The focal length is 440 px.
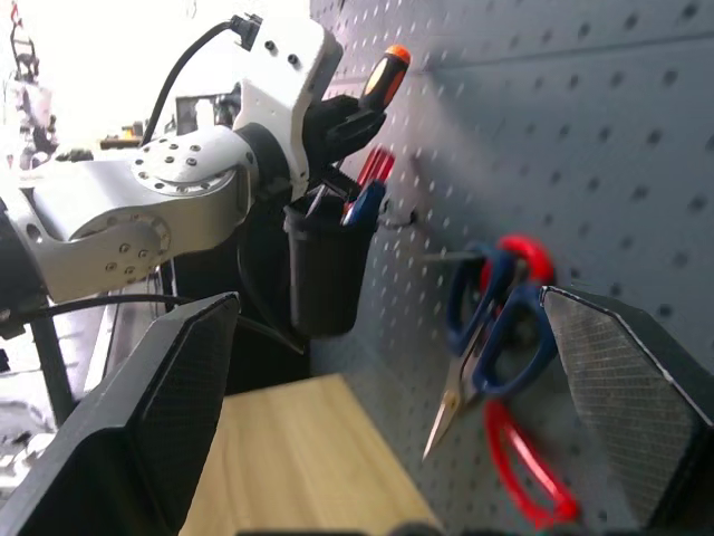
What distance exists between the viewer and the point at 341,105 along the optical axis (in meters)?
0.302

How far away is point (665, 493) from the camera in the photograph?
0.067 meters

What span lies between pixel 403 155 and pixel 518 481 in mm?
276

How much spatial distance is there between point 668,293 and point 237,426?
1.582ft

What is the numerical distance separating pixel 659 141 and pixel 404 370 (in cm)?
31.6

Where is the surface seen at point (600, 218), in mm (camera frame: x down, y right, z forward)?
(-25, 124, 217)

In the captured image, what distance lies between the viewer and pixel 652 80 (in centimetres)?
18.8

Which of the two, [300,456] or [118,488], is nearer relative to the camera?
[118,488]

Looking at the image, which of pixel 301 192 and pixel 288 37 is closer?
pixel 288 37

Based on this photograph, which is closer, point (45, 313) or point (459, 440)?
point (45, 313)

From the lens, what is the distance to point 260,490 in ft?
1.448

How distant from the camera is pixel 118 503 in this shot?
6.2cm

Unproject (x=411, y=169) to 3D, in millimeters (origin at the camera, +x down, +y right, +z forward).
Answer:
(-88, 53, 390)

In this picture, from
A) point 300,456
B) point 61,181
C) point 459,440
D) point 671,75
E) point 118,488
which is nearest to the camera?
point 118,488

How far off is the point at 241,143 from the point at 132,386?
202mm

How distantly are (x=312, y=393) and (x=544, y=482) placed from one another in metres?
0.381

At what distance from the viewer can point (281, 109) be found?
0.246 m

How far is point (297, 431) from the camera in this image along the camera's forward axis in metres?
0.527

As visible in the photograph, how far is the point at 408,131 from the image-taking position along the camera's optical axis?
1.273ft

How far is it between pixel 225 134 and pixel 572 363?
21.4 cm

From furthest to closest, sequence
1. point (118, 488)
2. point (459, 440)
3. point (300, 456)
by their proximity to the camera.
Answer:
point (300, 456) > point (459, 440) > point (118, 488)

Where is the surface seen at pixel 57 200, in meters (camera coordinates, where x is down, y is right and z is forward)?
(-0.033, -0.141, 0.208)

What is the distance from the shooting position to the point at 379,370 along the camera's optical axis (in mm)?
511
